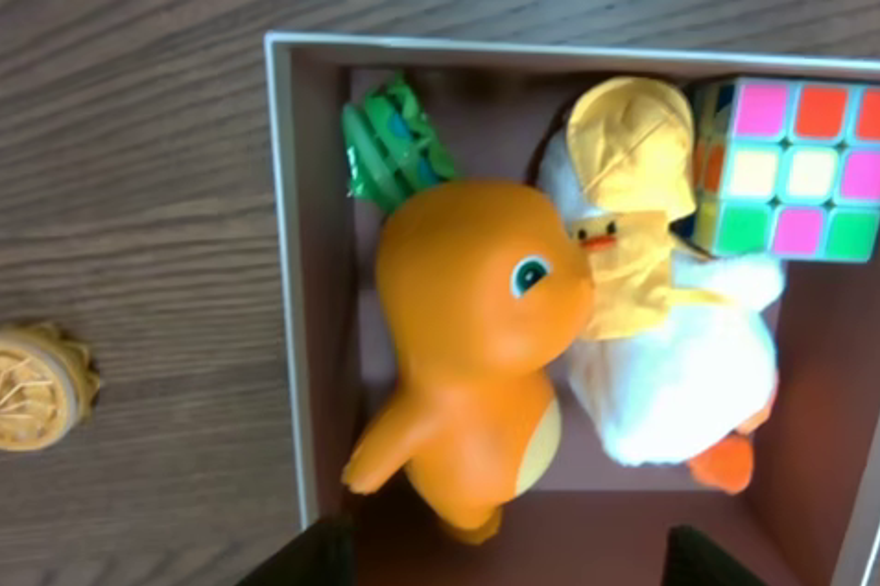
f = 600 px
Sideways direction for the colour cube at column 797, row 137 to reach alignment with the gripper, in image terms: left.
For horizontal centring in the image, the yellow disc at column 15, row 384 has to move to the right.
In image terms, the vertical direction the yellow disc at column 15, row 384 must move to reach the orange toy at column 482, row 264 is up.
Horizontal move in the image needed to bring the orange toy at column 482, row 264 to the colour cube at column 797, row 137: right.
Going from the orange toy at column 482, row 264 to the green toy at column 401, row 159 in camera left/right, up/down and forward/back terms: 2.8 centimeters left, 3.7 centimeters up and 3.3 centimeters forward.
Vertical direction in the photo, the orange toy at column 482, row 264 to the colour cube at column 797, row 137: up.
the yellow disc at column 15, row 384 is the destination; in depth from the camera, the orange toy at column 482, row 264 goes farther
